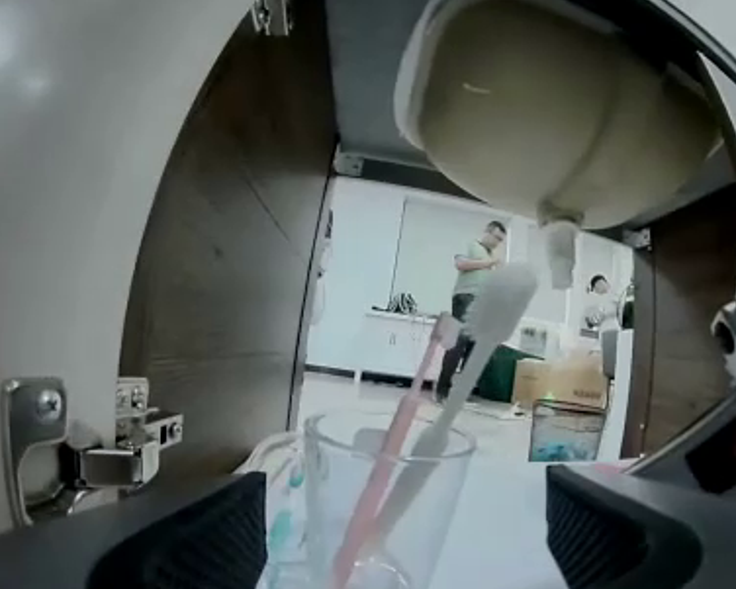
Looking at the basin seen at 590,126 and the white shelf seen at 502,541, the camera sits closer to the white shelf.
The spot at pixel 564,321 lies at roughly 368.0 centimeters from the camera.
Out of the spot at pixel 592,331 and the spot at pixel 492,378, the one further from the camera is the spot at pixel 592,331.
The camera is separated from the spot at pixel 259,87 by 20.4 centimeters.
